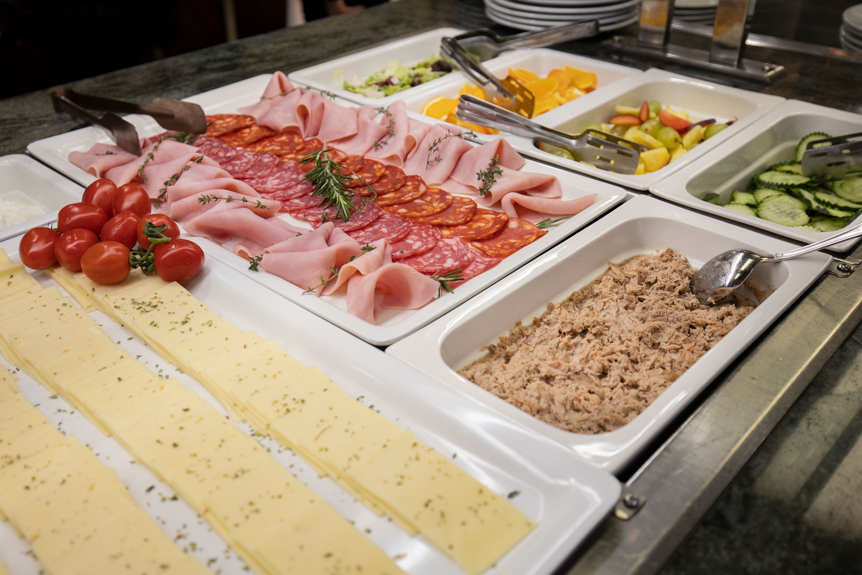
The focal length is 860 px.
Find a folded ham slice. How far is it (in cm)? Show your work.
Position in the image: (101, 159)
Edge pixels: (69, 160), (135, 155)
Apparent span = sqrt((135 - 69)^2 + (160 - 155)^2) = 66 px
True span: about 6.7 cm
Distance from the camera = focal length * true span / apparent span = 860 * 6.7 / 66 = 87.3 cm
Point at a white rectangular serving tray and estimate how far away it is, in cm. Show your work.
Position in the image: (338, 302)
Edge pixels: (27, 147), (571, 234)
Apparent span = sqrt((571 - 27)^2 + (234 - 147)^2) = 551 px
True span: about 46.7 cm
Distance from the camera = focal length * true span / apparent span = 860 * 46.7 / 551 = 72.9 cm
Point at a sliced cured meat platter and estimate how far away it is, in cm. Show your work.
Position in the image: (386, 195)
Edge pixels: (33, 143), (550, 246)
Apparent span = sqrt((550 - 33)^2 + (246 - 143)^2) = 527 px
True span: about 48.6 cm
Distance from the camera = focal length * true span / apparent span = 860 * 48.6 / 527 = 79.3 cm
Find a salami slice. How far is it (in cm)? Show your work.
Position in the image: (442, 257)
Edge pixels: (402, 263), (470, 251)
Apparent span = sqrt((470 - 402)^2 + (263 - 251)^2) = 69 px
True span: about 5.8 cm
Distance from the camera = focal length * true span / apparent span = 860 * 5.8 / 69 = 72.3 cm
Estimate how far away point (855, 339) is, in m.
0.641
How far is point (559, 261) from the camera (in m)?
0.706
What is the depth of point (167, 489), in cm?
56.3
